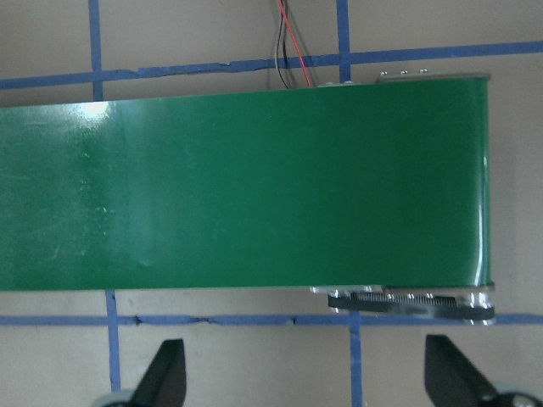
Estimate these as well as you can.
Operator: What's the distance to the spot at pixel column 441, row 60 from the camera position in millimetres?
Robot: around 355 millimeters
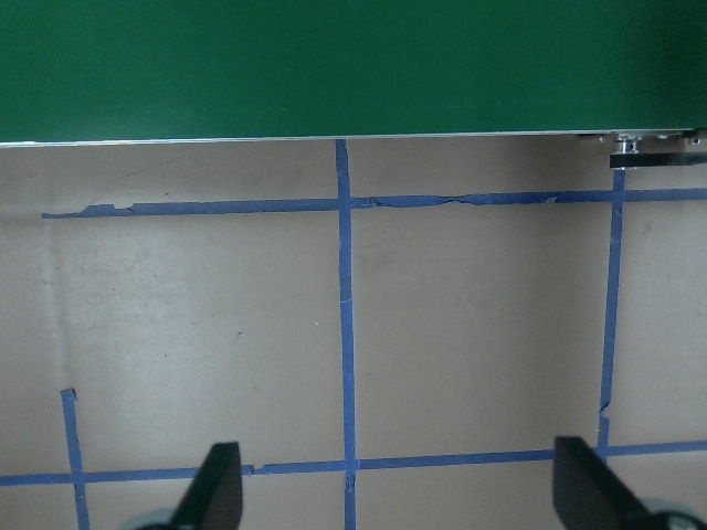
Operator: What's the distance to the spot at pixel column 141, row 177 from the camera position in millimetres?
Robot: around 426 millimeters
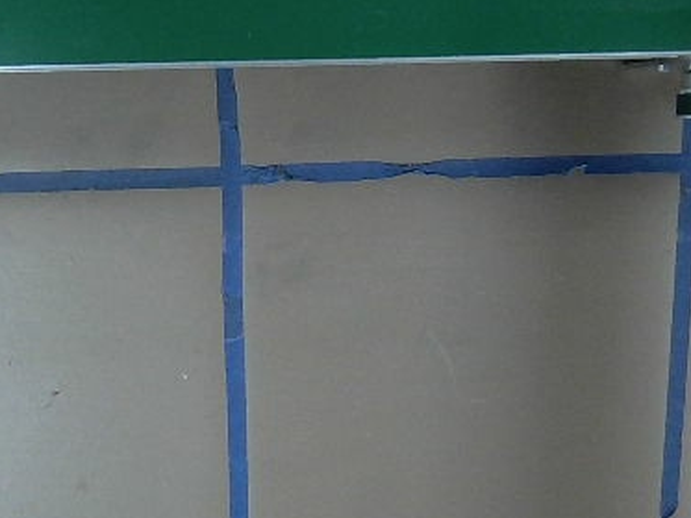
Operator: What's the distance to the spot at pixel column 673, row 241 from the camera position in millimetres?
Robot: around 478 millimeters
